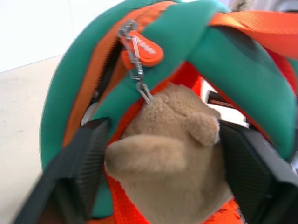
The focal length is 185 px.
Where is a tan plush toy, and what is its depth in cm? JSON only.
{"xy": [172, 154], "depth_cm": 7.8}
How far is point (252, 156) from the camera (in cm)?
6.7
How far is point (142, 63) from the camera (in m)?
0.092
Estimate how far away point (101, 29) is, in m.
0.116
